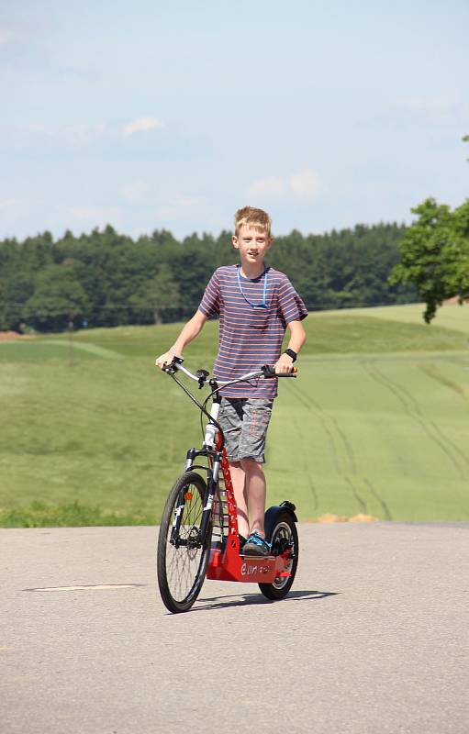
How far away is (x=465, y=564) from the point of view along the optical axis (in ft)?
61.7

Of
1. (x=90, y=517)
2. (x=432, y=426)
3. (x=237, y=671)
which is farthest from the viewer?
(x=432, y=426)

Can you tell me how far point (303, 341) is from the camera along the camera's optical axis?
53.0ft

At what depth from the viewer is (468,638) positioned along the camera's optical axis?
13.1 m

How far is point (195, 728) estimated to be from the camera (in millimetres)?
9561

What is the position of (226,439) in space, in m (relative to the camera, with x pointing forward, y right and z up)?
(15.48, -0.05, -0.41)

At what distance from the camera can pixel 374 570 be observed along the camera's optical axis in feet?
60.2

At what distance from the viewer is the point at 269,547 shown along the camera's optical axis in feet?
50.7

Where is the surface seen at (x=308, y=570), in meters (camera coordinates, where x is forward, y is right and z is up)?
(18.60, 0.51, -1.39)

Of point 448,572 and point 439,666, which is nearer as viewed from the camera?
point 439,666

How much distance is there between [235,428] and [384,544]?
6868 mm

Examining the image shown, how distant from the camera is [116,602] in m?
15.1

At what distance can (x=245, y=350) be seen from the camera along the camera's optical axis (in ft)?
50.8

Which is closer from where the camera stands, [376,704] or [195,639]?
[376,704]

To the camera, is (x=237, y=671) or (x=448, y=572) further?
(x=448, y=572)

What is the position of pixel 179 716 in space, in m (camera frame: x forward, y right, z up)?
(9.88, -0.20, -1.27)

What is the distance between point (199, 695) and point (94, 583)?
6204mm

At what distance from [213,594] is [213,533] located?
0.96m

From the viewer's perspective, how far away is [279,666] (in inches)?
459

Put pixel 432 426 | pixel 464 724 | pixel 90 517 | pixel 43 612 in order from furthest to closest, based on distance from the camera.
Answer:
pixel 432 426
pixel 90 517
pixel 43 612
pixel 464 724

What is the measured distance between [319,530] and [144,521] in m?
6.00

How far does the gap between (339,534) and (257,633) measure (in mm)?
11134

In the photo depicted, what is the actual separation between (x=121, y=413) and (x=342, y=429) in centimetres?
614
